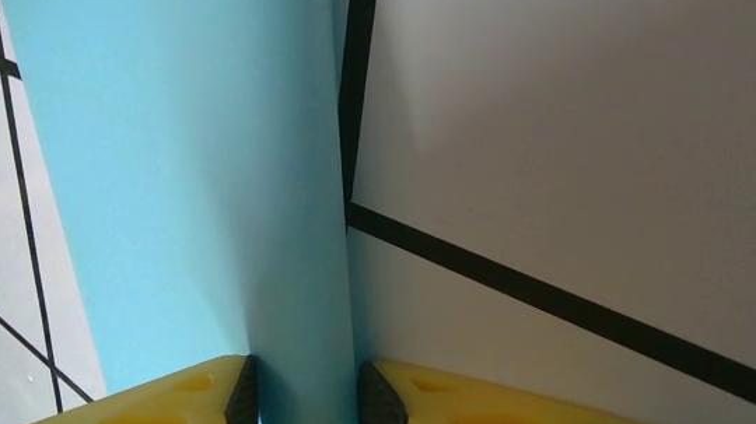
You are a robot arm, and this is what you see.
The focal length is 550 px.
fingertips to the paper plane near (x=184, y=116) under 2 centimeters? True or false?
False
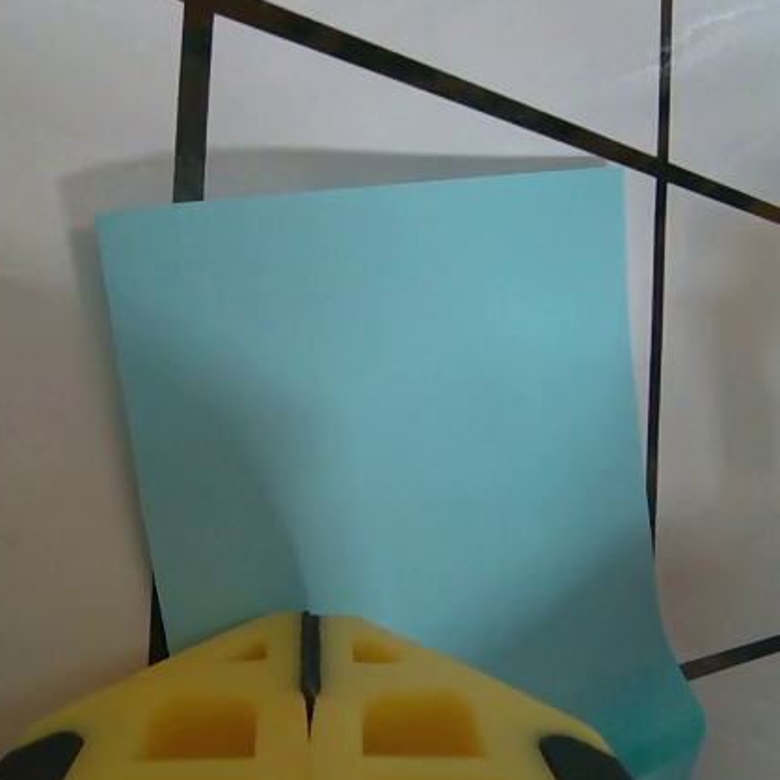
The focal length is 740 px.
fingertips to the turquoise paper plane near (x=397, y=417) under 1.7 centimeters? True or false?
False
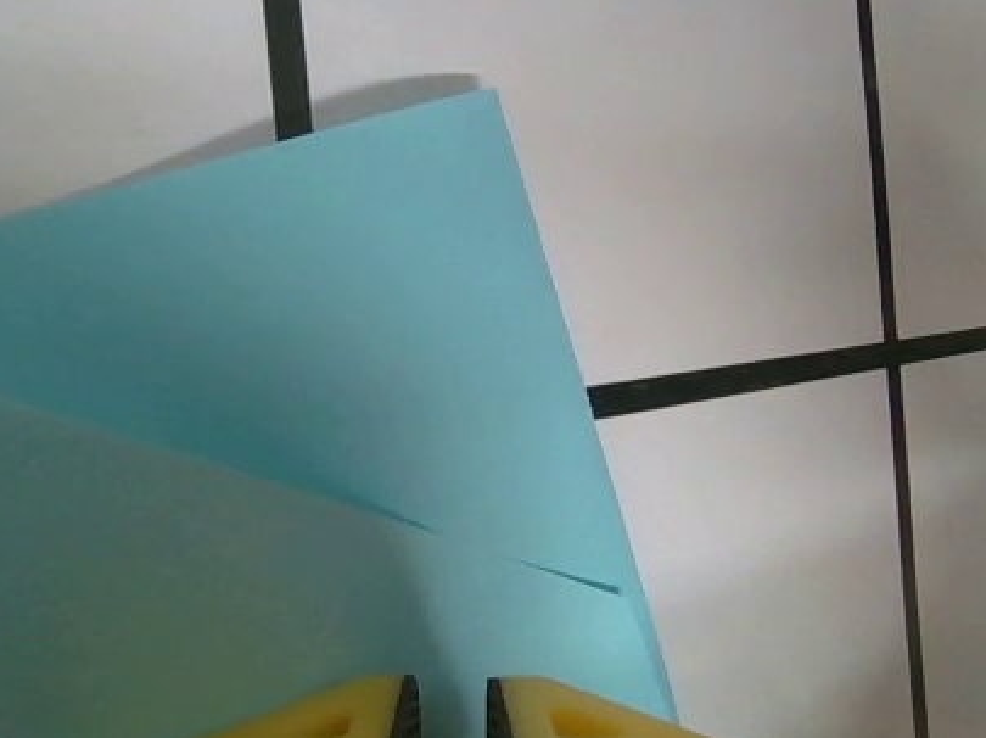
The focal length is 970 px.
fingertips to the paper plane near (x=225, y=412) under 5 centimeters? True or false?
True
